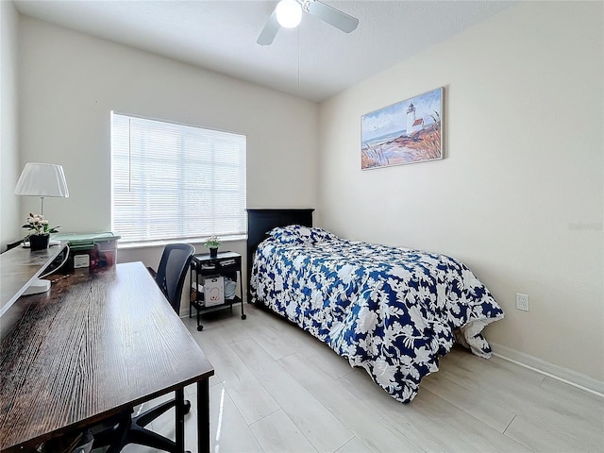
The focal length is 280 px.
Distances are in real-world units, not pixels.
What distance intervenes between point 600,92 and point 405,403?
2.32m

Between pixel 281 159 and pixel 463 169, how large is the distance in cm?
213

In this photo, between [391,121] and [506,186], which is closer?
[506,186]

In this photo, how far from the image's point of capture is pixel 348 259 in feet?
7.81

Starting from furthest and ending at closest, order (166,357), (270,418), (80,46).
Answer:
1. (80,46)
2. (270,418)
3. (166,357)

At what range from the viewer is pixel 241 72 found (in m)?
3.10

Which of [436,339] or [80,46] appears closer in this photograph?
[436,339]

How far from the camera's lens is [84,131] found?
2.44m

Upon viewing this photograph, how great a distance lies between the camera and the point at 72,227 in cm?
240

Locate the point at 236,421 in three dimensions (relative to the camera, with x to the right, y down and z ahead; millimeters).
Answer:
(-366, 1086, 1549)

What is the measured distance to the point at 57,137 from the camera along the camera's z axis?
91.9 inches

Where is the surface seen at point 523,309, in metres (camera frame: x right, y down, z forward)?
(1.71, 0.64, 2.14)

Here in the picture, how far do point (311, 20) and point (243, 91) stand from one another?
1.32 meters

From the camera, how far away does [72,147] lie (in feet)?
7.86

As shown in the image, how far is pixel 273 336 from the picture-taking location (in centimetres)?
256

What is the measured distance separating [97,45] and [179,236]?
6.14 feet

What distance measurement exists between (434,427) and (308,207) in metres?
2.90

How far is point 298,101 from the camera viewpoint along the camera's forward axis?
382 centimetres

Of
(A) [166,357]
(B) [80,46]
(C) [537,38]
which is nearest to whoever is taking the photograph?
(A) [166,357]

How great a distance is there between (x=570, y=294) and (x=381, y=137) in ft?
6.91

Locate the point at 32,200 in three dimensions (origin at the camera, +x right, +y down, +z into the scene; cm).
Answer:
(-220, -21, 227)

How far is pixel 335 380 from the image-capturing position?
1.91 metres

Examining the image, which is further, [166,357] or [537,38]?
[537,38]
